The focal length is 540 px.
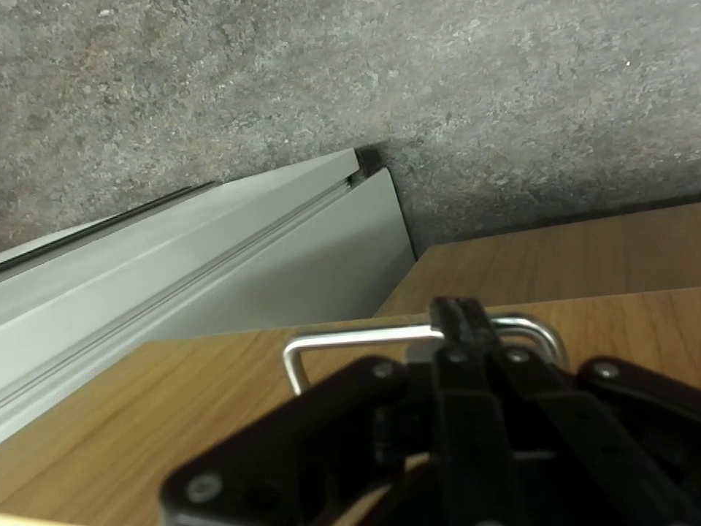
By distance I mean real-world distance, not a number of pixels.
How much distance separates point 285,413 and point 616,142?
85.1 centimetres

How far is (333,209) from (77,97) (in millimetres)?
839

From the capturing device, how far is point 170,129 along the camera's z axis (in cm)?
117.8

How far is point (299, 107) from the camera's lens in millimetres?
1025

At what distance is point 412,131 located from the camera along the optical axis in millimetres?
946

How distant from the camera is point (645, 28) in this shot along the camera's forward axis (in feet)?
2.446

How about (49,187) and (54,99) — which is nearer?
(54,99)

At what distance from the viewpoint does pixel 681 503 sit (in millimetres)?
74

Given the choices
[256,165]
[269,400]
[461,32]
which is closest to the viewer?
[269,400]

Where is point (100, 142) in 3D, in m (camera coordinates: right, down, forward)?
(-0.596, -0.288, 1.283)

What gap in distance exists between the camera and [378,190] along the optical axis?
93.5cm

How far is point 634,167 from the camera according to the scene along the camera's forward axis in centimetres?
81.8

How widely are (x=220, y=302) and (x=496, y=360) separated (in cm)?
44.8

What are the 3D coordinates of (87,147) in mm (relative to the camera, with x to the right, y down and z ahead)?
(-640, -280, 1309)

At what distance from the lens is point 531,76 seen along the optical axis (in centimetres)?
83.1

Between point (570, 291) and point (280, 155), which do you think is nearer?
point (570, 291)

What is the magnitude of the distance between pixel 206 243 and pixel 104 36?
87.2 centimetres
